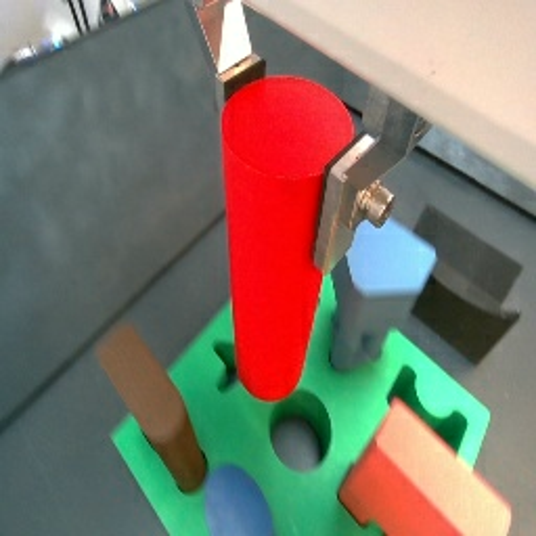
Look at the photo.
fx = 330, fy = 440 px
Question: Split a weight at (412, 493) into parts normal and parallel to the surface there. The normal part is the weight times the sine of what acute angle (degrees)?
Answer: 1 deg

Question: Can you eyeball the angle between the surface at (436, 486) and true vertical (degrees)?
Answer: 88 deg

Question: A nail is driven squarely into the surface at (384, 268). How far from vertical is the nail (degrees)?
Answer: 1 deg

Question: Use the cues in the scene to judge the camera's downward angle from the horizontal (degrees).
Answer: 51 deg

